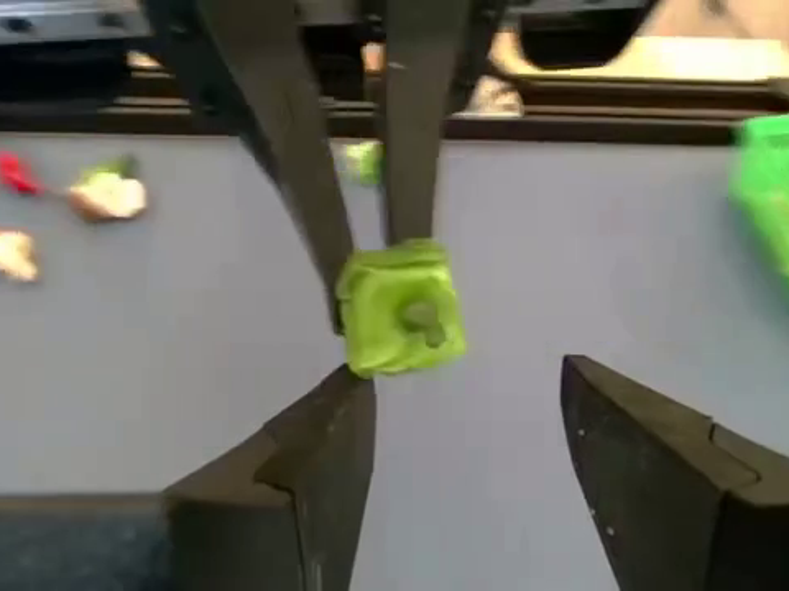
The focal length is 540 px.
Prompt: If arms enter from the left and right edges of the photo and the nearer arm always does the grasp, should the right arm take the red chili at (12, 171)?
Response: No

Prompt: In the camera image, which side of the red chili at (12, 171), left or right, is the one nearer the gripper?
Response: Right

